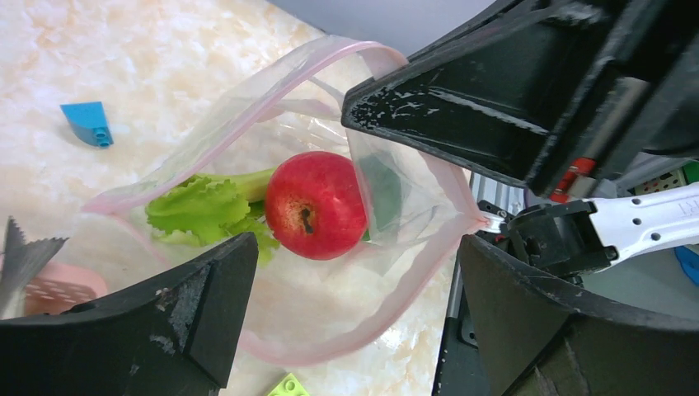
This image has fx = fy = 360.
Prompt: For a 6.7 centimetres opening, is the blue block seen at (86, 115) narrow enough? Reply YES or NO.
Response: YES

